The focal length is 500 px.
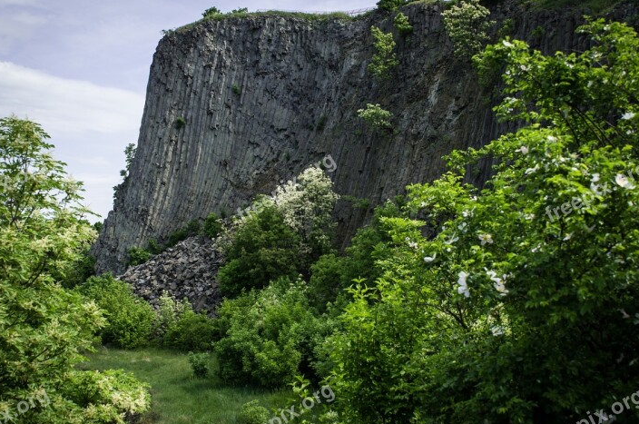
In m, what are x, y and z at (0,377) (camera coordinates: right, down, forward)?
(-4.44, 2.30, 6.88)

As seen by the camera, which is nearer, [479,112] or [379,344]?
[379,344]

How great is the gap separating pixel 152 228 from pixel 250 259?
20450mm

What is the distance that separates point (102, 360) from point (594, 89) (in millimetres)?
27610

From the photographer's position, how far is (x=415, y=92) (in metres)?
37.5

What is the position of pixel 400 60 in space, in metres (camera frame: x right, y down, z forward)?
(6.44, -12.05, 40.33)

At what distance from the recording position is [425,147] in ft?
108

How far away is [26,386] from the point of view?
7.07m

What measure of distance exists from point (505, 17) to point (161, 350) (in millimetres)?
31148

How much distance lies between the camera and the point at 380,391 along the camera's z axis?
7819 mm

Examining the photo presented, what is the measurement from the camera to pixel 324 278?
90.3 feet

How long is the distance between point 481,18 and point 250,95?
26.9 m

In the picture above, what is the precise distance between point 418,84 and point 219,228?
2246 centimetres

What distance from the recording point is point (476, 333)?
738 cm

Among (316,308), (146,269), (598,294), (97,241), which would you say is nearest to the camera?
(598,294)

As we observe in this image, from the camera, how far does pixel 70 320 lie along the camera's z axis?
780 cm

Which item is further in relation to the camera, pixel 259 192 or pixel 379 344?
pixel 259 192

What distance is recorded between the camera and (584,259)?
5479 mm

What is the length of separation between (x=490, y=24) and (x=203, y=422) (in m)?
29.4

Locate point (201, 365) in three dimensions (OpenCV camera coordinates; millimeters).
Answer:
(-5510, 7129, 23158)

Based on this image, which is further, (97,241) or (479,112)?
(97,241)

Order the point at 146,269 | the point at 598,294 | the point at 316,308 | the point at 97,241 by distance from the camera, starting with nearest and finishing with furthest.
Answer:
the point at 598,294 < the point at 316,308 < the point at 146,269 < the point at 97,241

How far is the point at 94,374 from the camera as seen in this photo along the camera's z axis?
8.96 meters
